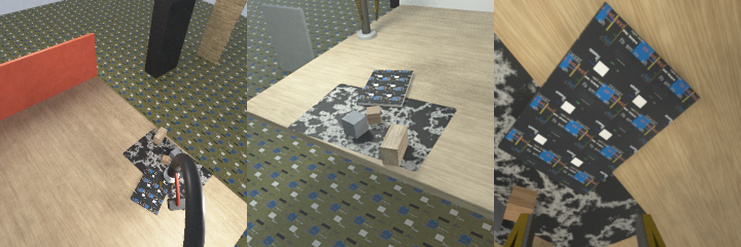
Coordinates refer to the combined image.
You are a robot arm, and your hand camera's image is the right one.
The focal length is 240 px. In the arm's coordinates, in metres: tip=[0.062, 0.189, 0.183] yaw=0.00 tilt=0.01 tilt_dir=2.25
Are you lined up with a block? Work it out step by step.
Block: at (520, 203)
Going straight down, the gripper lands at: (589, 65)
Offset right in the image ≈ -0.103 m
Offset up in the image ≈ -0.207 m
Image right, in the arm's axes = (cos(yaw), sin(yaw)) = (cos(0.00), sin(0.00)) = (1.000, 0.000)
Image up, in the arm's axes = (-sin(yaw), cos(yaw)) = (0.000, 1.000)
Move = offset right × image right + offset up × image up = -0.103 × (1.000, 0.000) + (-0.207) × (0.000, 1.000) = (-0.103, -0.207) m
Target = tip + move = (0.062, 0.189) + (-0.103, -0.207) = (-0.041, -0.018) m
Length of the move = √((-0.103)² + (-0.207)²) = 0.231 m
Lined up (within 0.02 m)? 0.231 ≥ 0.02, so no
